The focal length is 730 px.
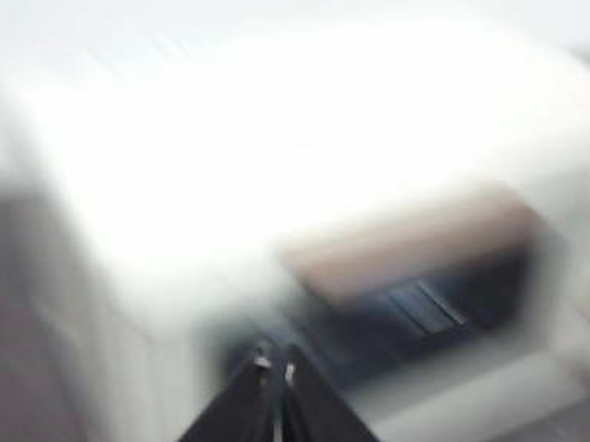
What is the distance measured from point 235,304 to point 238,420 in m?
0.258

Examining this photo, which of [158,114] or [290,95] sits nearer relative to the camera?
[158,114]

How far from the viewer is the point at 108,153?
0.343m

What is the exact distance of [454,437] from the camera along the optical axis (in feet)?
1.579

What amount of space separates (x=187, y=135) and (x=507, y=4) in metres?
0.577

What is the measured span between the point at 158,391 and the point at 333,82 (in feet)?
0.654

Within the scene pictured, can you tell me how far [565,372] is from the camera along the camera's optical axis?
0.537m

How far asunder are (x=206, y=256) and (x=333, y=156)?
0.271 ft

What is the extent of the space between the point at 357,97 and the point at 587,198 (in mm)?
158

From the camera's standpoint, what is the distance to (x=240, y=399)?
9.8 cm

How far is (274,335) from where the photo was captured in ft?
1.259

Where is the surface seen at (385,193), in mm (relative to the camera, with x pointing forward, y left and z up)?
(351, -43, 13)

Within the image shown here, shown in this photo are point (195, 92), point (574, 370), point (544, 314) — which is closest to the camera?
point (195, 92)

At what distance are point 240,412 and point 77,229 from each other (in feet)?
0.719

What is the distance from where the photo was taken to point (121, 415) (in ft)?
1.125

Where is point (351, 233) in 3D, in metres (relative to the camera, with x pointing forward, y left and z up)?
(0.343, -0.026, -0.006)

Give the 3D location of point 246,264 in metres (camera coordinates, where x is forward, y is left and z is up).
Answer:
(0.336, 0.022, -0.020)

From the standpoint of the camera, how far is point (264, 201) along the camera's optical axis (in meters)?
0.323

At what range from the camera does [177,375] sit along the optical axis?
0.351 m

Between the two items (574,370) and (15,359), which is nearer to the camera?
(15,359)

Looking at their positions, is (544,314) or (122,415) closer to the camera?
(122,415)

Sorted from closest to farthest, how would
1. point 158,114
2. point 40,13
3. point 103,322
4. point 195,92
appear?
point 103,322, point 158,114, point 195,92, point 40,13

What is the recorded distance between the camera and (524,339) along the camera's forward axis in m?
0.506
